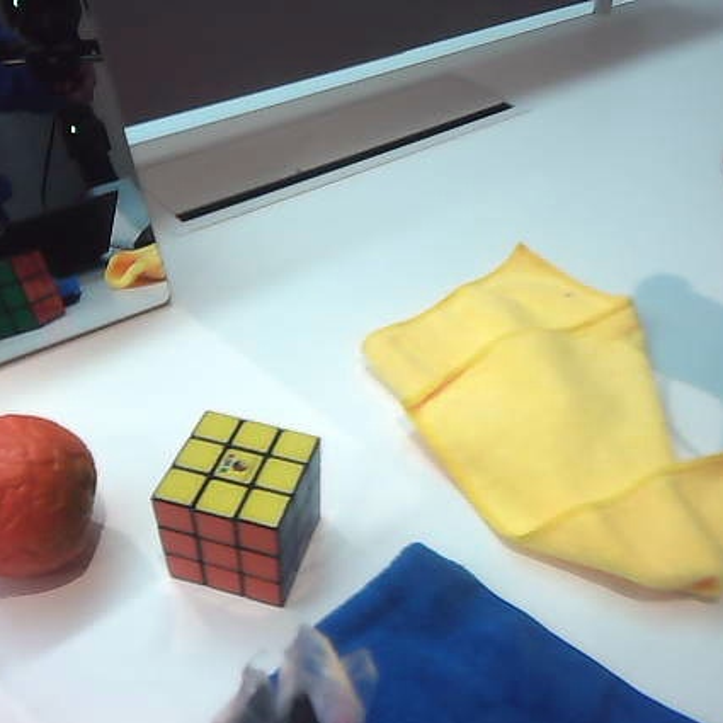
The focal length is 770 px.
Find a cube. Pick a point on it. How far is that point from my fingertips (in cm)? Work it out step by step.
Where the fingertips would meet: at (277, 720), depth: about 9.5 cm
Cube: at (233, 500), depth: about 32.0 cm
Ahead = object depth - fingertip depth = 32.0 - 9.5 = 22.5 cm
Right of the fingertips: about -4.0 cm
Down from the fingertips: about 0.0 cm
Total distance = sqrt(ahead^2 + right^2 + down^2) = sqrt(22.5^2 + (-4.0)^2 + 0.0^2) = 22.9 cm
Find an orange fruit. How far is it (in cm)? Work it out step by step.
Pixel: (7, 480)
Edge pixels: (9, 415), (9, 575)
Size in the image = 575 - 415 = 160 px
Physical size: about 6.8 cm
Depth = focal length * physical size / size in the image = 770 * 6.8 / 160 = 32.7 cm
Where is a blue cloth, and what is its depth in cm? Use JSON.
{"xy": [495, 718], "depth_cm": 28.8}
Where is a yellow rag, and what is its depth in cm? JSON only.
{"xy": [521, 378], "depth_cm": 42.6}
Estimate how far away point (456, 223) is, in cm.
59.8
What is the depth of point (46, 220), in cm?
44.9
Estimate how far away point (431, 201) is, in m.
0.621
